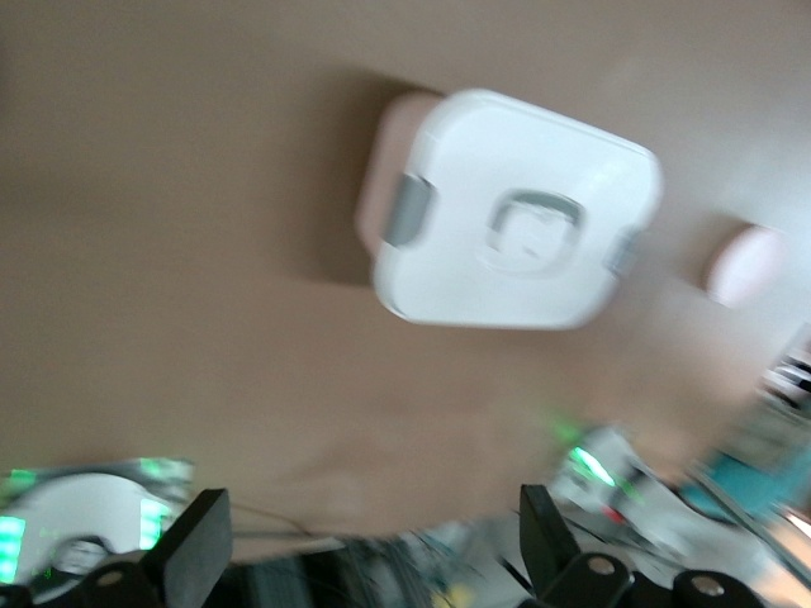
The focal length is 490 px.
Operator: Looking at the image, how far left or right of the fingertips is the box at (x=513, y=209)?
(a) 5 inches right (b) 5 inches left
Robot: a
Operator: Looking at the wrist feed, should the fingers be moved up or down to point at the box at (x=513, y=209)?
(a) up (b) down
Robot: a
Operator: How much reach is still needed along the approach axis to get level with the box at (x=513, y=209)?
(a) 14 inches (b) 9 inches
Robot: a
